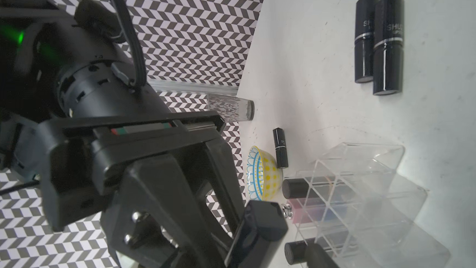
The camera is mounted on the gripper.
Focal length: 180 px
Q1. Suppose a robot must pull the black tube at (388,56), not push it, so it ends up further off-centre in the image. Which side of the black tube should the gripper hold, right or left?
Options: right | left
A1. right

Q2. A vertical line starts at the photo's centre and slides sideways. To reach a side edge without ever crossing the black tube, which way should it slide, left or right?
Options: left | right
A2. left

